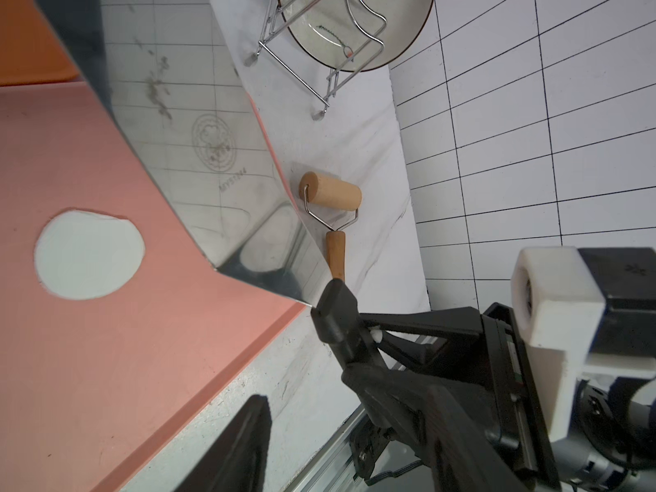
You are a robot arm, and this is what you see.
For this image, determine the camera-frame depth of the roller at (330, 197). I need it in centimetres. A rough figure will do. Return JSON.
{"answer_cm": 39}
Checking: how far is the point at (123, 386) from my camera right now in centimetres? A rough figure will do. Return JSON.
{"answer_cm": 23}
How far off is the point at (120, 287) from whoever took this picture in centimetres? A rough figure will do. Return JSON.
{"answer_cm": 23}
